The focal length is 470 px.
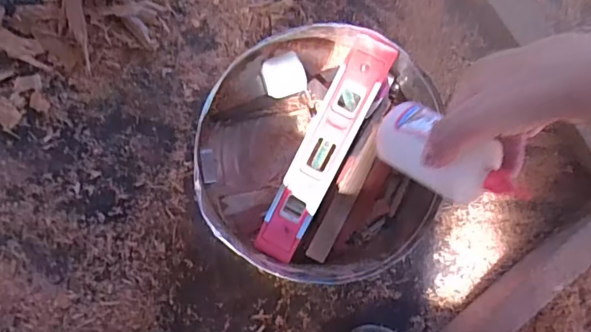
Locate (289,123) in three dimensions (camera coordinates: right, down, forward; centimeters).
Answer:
(-0.6, -4.4, 48.3)

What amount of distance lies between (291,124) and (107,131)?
0.600 ft

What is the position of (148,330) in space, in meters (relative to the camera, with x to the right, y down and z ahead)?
(-0.150, 0.168, 0.481)

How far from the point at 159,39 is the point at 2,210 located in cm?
22.5

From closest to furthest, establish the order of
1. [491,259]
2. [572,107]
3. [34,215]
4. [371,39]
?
[572,107]
[371,39]
[34,215]
[491,259]

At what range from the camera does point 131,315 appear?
479 millimetres

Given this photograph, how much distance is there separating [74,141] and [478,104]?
1.222 ft

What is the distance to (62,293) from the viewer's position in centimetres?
46.8

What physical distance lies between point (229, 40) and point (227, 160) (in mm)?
122

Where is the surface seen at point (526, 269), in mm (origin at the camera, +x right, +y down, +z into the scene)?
(254, 113, 519)

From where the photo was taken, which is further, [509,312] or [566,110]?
[509,312]

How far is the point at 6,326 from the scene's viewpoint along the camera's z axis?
0.463m

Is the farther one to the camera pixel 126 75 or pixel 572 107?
pixel 126 75

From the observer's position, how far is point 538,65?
27.2cm

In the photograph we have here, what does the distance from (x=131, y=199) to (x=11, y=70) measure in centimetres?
16.6

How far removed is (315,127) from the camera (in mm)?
440

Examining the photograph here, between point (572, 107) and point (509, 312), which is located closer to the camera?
point (572, 107)

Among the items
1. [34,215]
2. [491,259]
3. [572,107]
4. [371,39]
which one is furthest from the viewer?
[491,259]

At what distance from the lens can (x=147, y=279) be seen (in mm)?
481

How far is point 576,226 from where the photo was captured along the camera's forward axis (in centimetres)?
52.5

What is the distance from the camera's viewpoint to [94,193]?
0.470m

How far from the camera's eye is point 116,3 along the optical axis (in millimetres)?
456

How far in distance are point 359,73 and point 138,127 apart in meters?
0.223
